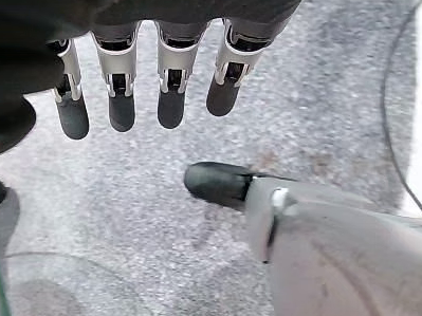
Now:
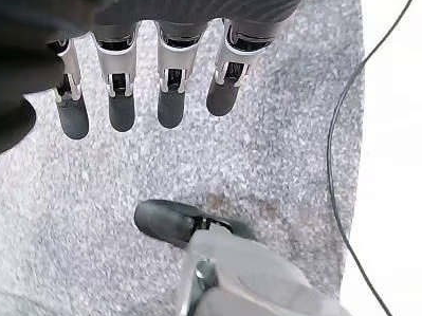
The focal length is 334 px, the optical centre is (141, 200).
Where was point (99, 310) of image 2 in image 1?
[154, 268]
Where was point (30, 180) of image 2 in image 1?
[81, 151]
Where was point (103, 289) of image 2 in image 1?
[156, 248]
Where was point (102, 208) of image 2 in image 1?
[151, 174]
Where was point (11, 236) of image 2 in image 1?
[67, 203]
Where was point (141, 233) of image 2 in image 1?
[191, 195]
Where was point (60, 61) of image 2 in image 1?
on the gripper
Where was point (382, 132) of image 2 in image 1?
out of view
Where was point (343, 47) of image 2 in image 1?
out of view
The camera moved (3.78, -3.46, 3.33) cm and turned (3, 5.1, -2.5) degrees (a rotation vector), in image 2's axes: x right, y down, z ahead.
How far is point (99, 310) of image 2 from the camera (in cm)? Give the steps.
Match in image 1: (154, 268)
Lens distortion: small
Without the rotation = (154, 268) rotated by (-3, -5.1, 2.5) degrees = (121, 286)
Shift in y = 286 - 310 = -24 px
Pixels from centre = 286 - 200 = 86 px
Depth = (focal length * move down - pixels from centre * move ahead) / shift = (334 * (-3.46) - 86 * 3.33) / (-24) = (-1155.64 - 286.38) / (-24) = -1442.02 / (-24) = 60.1 cm
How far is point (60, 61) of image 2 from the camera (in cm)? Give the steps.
Match in image 1: it moves with the camera, so can't triangulate
Estimated depth: about 7.0 cm
